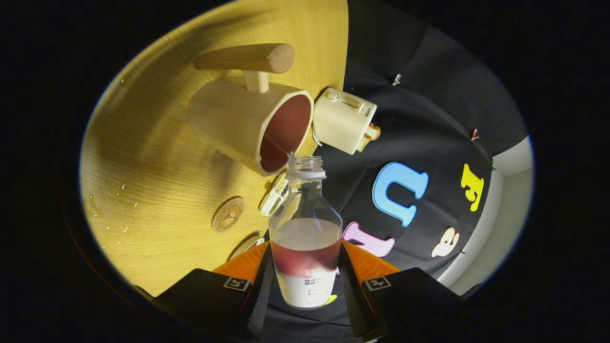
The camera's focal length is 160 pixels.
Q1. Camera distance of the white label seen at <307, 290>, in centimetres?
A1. 10.3 cm.

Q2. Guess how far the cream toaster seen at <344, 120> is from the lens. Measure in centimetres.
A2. 38.0 cm.

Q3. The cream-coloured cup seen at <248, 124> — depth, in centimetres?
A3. 8.3 cm.

